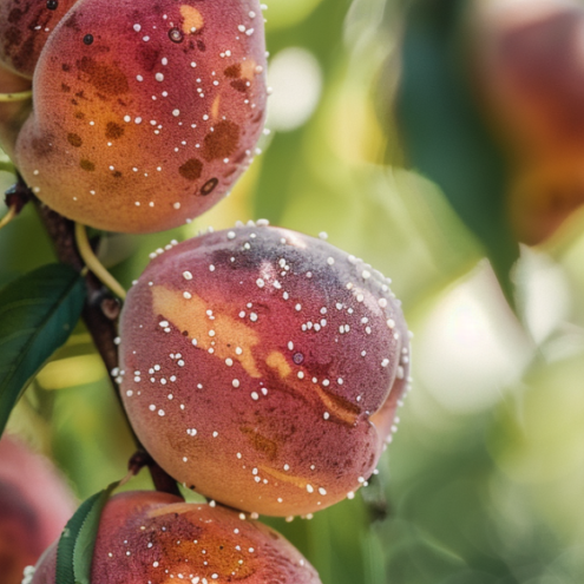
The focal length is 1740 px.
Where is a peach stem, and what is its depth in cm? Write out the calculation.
Pixel: (94, 262)
Opposite edges: (76, 224), (120, 297)
Size in pixels = √((120 - 76)² + (297 - 224)²) = 85 px
True size ≈ 2.0 cm
Depth = focal length × true size / size in pixels = 1740 × 2.0 / 85 = 40.9 cm
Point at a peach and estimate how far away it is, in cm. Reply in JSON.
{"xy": [125, 69], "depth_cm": 36.5}
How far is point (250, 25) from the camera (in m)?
0.38
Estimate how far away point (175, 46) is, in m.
0.37
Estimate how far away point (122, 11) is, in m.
0.36
